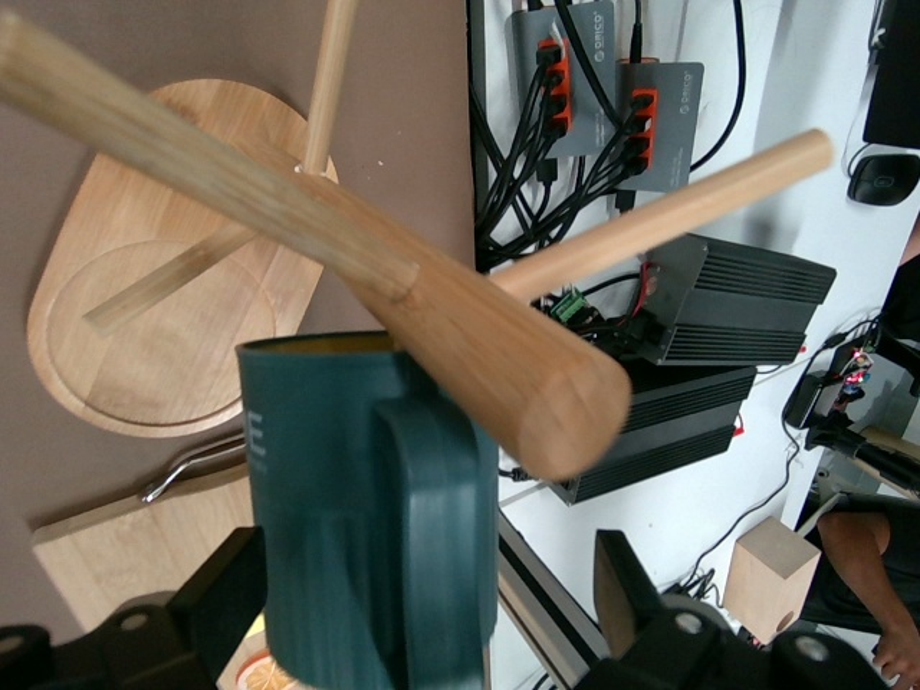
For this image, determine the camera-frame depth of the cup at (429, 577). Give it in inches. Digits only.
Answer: 4.9
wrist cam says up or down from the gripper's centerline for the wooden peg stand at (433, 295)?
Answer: up
